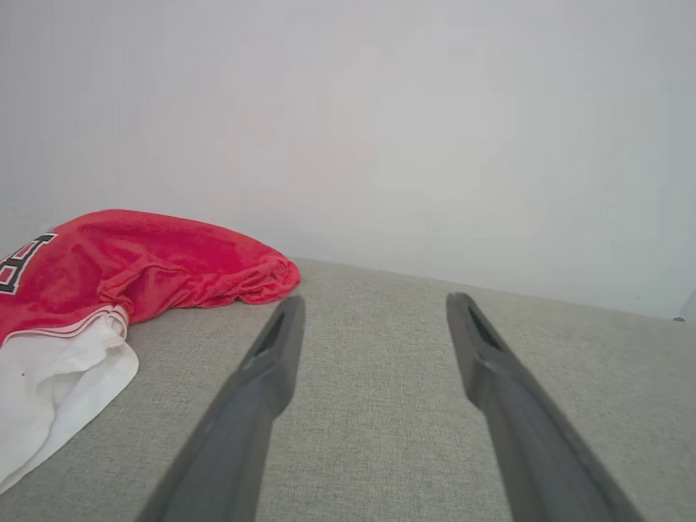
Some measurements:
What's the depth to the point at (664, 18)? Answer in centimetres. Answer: 44.5 centimetres
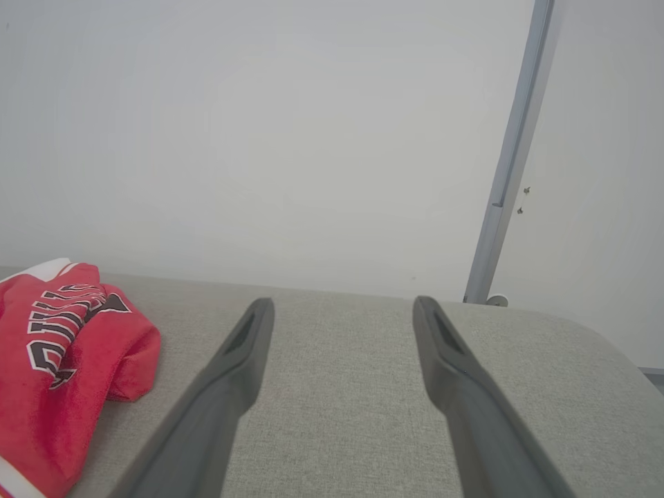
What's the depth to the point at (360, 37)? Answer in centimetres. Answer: 48.8 centimetres
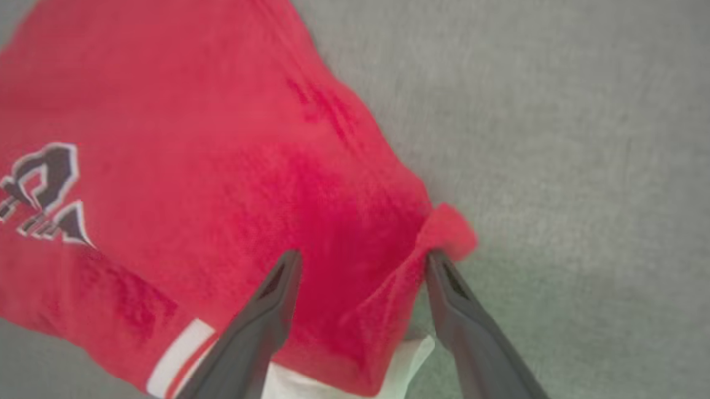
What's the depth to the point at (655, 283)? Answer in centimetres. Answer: 11.6 centimetres
